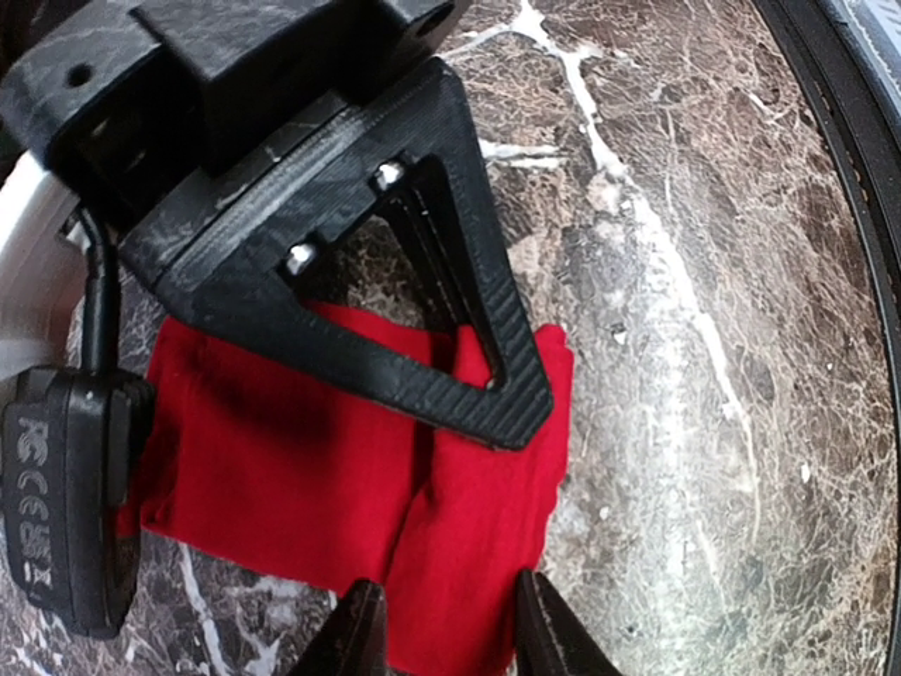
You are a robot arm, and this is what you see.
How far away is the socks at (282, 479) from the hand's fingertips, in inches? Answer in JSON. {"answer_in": 2.3}
